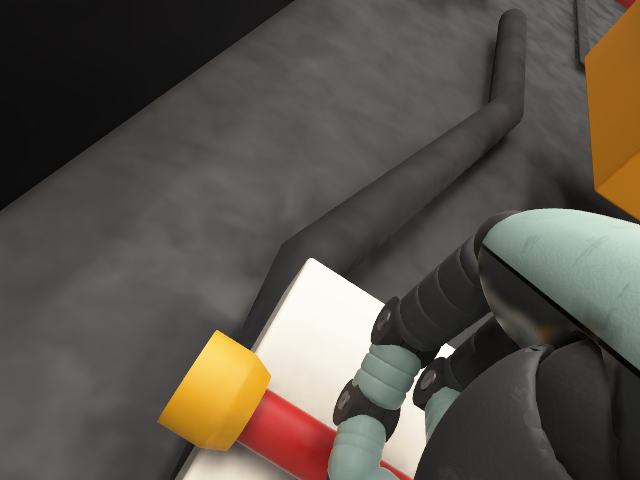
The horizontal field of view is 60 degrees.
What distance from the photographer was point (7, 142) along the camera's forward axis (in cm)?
23.8

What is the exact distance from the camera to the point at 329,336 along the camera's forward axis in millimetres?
212

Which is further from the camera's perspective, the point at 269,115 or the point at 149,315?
the point at 269,115

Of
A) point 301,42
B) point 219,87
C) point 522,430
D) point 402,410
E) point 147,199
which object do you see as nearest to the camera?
point 522,430

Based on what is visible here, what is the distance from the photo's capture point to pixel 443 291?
0.136 meters

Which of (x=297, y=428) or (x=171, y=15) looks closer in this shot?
(x=297, y=428)

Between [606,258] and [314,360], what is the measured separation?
0.444ft

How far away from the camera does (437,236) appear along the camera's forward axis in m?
0.415

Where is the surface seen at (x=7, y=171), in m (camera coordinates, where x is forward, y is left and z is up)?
(0.252, 0.142, 0.031)

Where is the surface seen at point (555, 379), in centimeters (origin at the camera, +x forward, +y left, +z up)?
(7.3, -3.1, -1.8)

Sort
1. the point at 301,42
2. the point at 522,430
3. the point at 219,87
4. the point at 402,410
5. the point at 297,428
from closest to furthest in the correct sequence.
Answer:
the point at 522,430, the point at 297,428, the point at 402,410, the point at 219,87, the point at 301,42

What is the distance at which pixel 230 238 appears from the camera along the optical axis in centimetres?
32.3

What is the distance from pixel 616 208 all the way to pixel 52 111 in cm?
55.1

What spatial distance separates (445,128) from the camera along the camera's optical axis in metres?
0.531

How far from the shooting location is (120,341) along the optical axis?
0.834 feet

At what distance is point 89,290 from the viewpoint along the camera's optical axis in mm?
263

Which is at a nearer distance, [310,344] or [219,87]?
[310,344]

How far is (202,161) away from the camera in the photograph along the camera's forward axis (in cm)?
35.3

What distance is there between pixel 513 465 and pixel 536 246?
0.039 meters

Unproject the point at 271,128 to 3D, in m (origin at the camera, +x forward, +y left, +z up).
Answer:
(0.408, 0.036, 0.082)

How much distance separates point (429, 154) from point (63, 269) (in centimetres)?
25.4

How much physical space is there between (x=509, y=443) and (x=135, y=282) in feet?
0.773

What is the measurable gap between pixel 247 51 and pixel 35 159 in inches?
9.33
